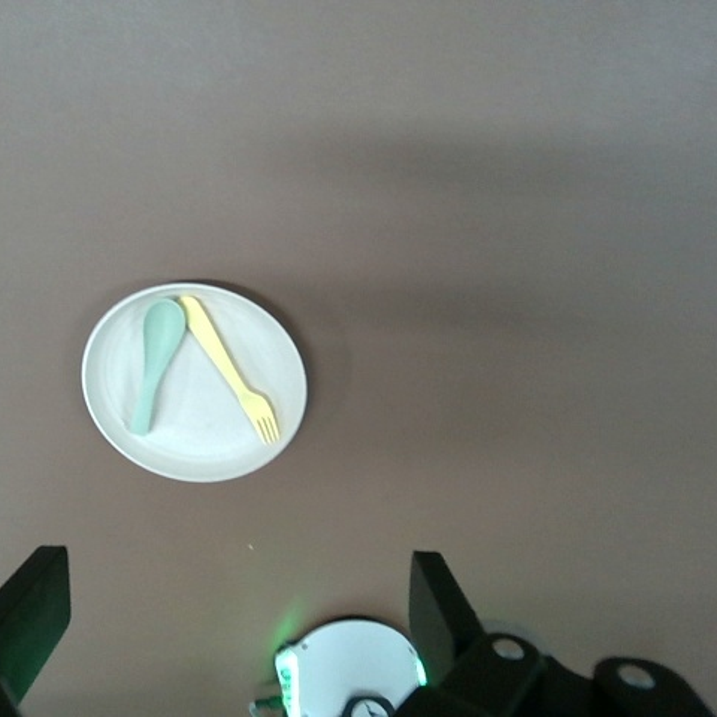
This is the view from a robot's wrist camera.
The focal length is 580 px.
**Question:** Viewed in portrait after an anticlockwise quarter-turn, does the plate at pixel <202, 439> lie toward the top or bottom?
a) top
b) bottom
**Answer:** b

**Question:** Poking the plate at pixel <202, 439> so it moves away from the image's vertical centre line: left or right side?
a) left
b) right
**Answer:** b

